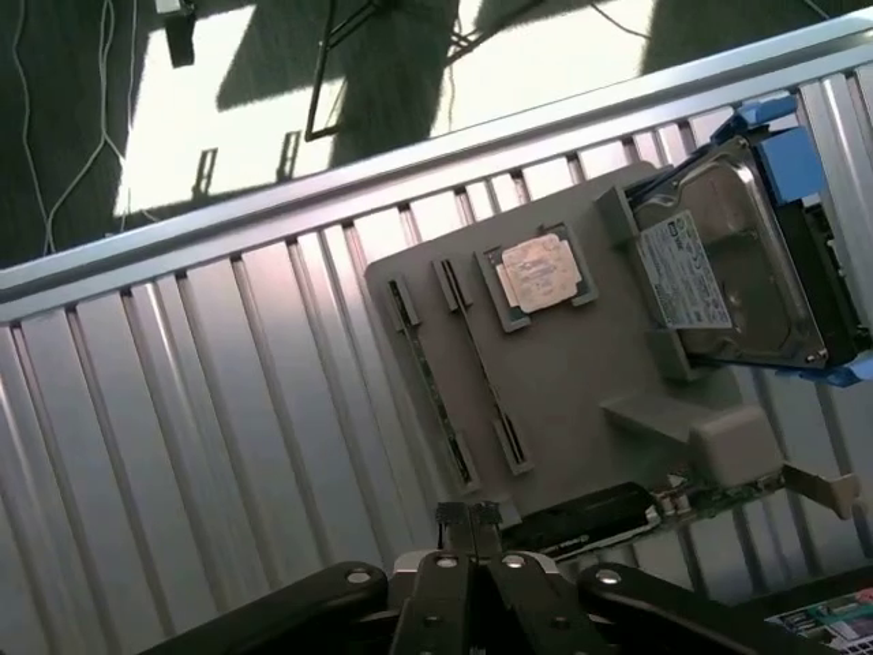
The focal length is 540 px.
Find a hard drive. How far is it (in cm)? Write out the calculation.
Location: (738, 265)
Edge pixels: (700, 155), (772, 364)
Apparent size = √((772 - 700)² + (364 - 155)²) = 221 px
Actual size ≈ 10.2 cm
Distance = focal length · actual size / apparent size = 540 · 10.2 / 221 = 24.9 cm
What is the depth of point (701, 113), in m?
0.366
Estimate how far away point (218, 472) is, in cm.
36.5
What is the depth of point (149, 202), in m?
1.196
